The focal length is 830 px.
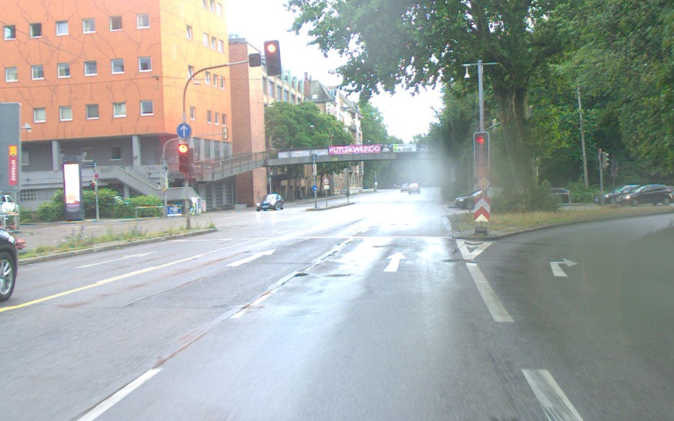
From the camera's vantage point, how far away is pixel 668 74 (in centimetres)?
1754

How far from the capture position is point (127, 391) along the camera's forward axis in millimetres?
6494

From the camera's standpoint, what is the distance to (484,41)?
40.0 meters

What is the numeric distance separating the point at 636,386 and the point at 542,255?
574 inches

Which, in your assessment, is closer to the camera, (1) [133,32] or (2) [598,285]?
(2) [598,285]

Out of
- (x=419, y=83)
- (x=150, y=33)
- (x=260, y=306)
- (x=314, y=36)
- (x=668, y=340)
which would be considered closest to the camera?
(x=668, y=340)

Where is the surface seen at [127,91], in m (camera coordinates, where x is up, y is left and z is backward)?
(10.87, 19.98, -81.37)

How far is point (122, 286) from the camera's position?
14.2 metres

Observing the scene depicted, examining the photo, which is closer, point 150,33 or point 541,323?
point 541,323

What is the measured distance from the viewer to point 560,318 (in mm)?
10166

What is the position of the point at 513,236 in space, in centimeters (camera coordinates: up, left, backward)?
(-82, -580, -2713)

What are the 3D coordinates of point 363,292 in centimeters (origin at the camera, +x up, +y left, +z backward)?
(-117, -40, -1255)

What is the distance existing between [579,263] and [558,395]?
12792mm

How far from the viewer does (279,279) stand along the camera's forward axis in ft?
49.4

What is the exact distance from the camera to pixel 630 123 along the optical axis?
23.5 metres

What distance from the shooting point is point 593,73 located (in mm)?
20511

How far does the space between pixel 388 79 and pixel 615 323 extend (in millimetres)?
32328

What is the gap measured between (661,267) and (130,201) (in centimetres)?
5830

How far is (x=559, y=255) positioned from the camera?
20.8m

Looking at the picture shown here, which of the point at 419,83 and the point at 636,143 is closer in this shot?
the point at 636,143

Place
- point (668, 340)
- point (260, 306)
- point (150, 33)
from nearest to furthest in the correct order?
point (668, 340) → point (260, 306) → point (150, 33)

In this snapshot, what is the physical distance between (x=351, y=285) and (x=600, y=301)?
4.11 metres

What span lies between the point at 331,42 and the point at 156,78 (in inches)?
1779
